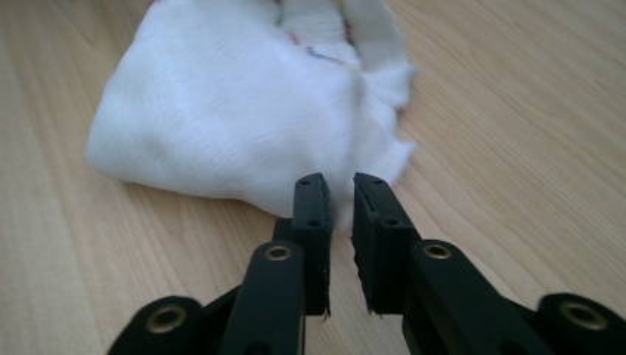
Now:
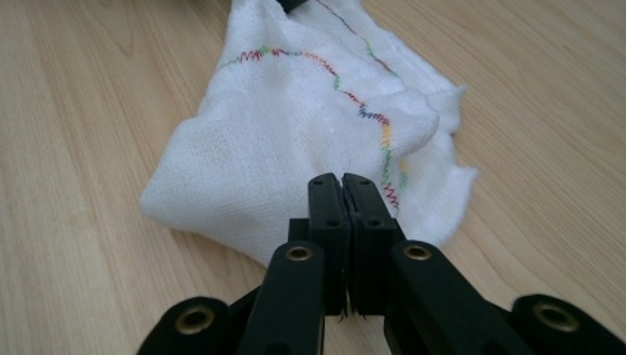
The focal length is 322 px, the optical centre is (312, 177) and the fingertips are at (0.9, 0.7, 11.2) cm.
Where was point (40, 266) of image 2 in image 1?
[5, 231]
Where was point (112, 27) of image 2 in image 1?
[77, 18]
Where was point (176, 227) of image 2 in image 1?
[125, 179]
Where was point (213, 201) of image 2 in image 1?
[156, 155]
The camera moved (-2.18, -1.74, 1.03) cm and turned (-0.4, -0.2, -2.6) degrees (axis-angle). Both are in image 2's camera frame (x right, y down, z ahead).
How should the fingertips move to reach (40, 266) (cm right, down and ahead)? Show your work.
Same point in image 1: (5, 231)
Lens distortion: small
With the camera's turn undone = (5, 231) rotated by (0.4, 0.2, 2.6) degrees = (5, 215)
Shift in y = 215 − 266 = -51 px
Pixels from centre = 215 − 177 = 38 px
Depth = (focal length × move down − pixels from centre × move ahead) ÷ shift = (322 × (-1.74) − 38 × 1.03) ÷ (-51) = (-560.28 − 39.14) ÷ (-51) = -599.42 ÷ (-51) = 11.8 cm
Right of the camera = (x − centre x) × depth ÷ focal length = (40 − 312) × 11.8 ÷ 322 = -10.0 cm
Down from the camera = (y − centre y) × depth ÷ focal length = (266 − 177) × 11.8 ÷ 322 = 3.3 cm
Offset = (right, down, depth) − fingertips = (-10.0, 3.3, 11.8) − (0.9, 0.7, 11.2) = (-10.9, 2.6, 0.6) cm
Between the fingers? no
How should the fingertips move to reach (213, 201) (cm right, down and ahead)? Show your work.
Same point in image 1: (156, 155)
Lens distortion: small
With the camera's turn undone = (156, 155) rotated by (0.4, 0.2, 2.6) degrees = (159, 146)
Shift in y = 146 − 201 = -55 px
Pixels from centre = 146 − 177 = -31 px
Depth = (focal length × move down − pixels from centre × move ahead) ÷ shift = (322 × (-1.74) − (-31) × 1.03) ÷ (-55) = (-560.28 − (-31.93)) ÷ (-55) = -528.35 ÷ (-55) = 9.6 cm
Right of the camera = (x − centre x) × depth ÷ focal length = (213 − 312) × 9.6 ÷ 322 = -3.0 cm
Down from the camera = (y − centre y) × depth ÷ focal length = (201 − 177) × 9.6 ÷ 322 = 0.7 cm
Offset = (right, down, depth) − fingertips = (-3.0, 0.7, 9.6) − (0.9, 0.7, 11.2) = (-3.9, 0.0, -1.6) cm
Between the fingers? maybe
